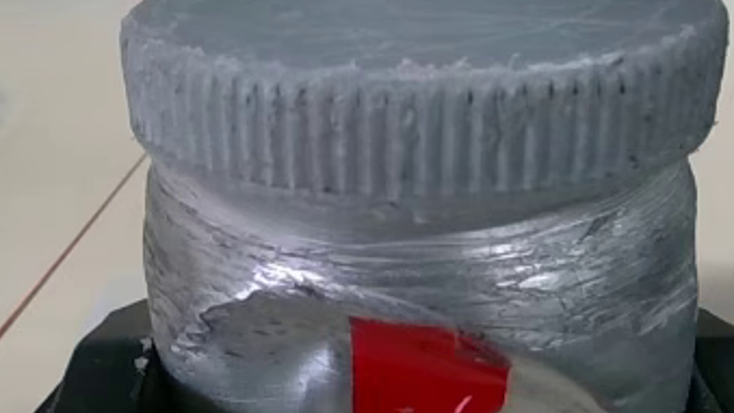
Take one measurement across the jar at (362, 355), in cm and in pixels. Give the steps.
Physical size ≈ 4.3 cm
Endpoints: (161, 355), (689, 355)
Apparent size = 689 − 161 = 528 px
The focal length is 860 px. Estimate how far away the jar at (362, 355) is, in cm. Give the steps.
Distance from the camera = focal length × physical size / apparent size = 860 × 4.3 / 528 = 7.0 cm
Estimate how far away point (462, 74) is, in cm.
5.3
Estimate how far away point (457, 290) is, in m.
0.06
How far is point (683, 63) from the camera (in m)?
0.06
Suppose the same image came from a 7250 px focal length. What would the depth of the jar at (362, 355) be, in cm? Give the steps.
Distance from the camera = focal length × physical size / apparent size = 7250 × 4.3 / 528 = 59.0 cm
